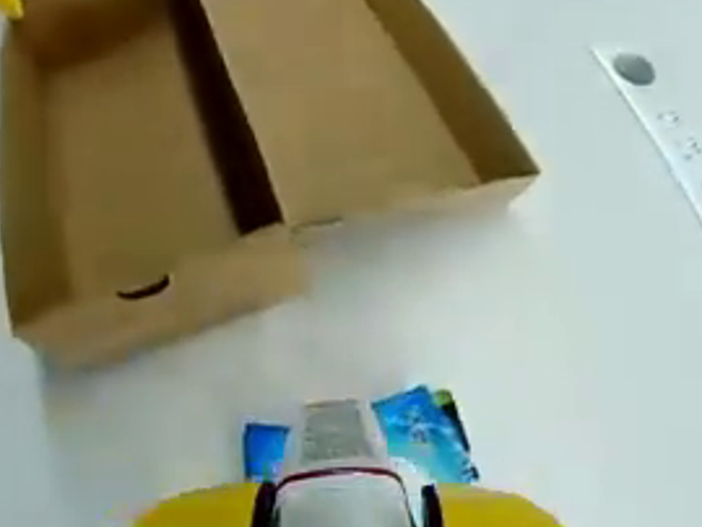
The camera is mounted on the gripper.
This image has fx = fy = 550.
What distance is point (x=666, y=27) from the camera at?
Around 433mm

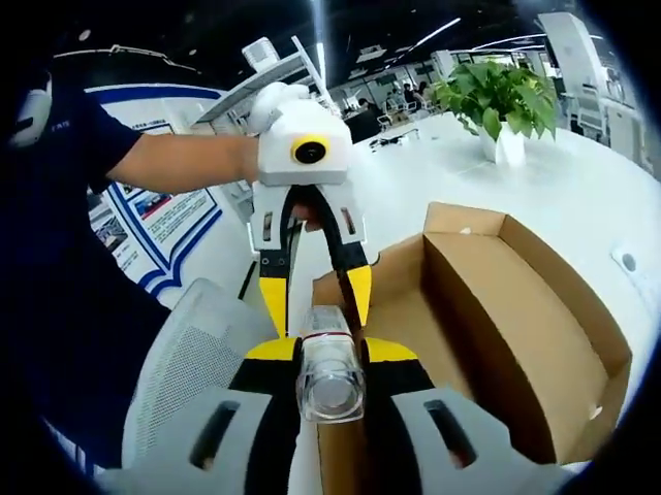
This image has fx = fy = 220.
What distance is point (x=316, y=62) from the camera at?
Around 3583mm

